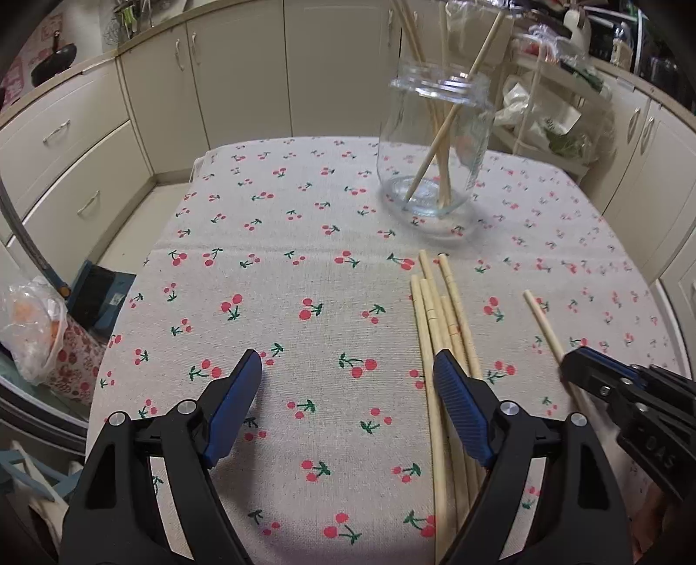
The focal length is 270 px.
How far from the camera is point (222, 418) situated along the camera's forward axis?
0.072 m

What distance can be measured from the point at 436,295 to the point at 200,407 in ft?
0.447

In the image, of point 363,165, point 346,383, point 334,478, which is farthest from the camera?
point 363,165

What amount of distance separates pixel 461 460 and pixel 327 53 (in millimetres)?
1000

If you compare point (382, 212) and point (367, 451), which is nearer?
point (367, 451)

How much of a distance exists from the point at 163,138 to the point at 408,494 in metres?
1.361

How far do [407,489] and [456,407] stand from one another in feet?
0.156

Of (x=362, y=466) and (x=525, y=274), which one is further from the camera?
(x=525, y=274)

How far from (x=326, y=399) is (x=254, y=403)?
36mm

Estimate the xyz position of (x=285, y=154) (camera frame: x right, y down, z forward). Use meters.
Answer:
(-0.067, -0.141, 0.267)

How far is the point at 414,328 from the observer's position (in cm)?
14.6

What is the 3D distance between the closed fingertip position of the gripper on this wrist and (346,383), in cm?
1.5

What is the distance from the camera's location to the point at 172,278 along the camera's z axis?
16.0 cm

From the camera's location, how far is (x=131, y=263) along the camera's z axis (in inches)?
29.68

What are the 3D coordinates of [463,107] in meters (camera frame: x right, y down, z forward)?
(0.075, -0.113, 0.133)

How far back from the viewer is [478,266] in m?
0.175

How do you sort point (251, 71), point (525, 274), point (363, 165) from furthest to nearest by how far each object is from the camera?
point (251, 71)
point (363, 165)
point (525, 274)

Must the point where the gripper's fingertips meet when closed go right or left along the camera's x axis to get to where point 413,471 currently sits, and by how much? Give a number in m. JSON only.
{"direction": "right", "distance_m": 0.031}

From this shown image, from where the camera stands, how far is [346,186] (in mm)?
231

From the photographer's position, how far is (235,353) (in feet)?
0.433

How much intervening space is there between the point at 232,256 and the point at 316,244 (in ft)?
0.198

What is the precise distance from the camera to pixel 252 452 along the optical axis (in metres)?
0.100

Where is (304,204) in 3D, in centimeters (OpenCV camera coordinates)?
(-3.4, -6.4, 21.2)

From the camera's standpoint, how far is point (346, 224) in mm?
198

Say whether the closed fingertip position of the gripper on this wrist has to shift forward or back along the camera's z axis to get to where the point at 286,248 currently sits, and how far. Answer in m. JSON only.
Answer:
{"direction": "forward", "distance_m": 0.050}

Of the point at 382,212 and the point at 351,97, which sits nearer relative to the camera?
the point at 382,212

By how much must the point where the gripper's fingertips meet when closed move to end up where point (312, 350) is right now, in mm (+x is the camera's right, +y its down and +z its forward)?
(-17, 0, 5)
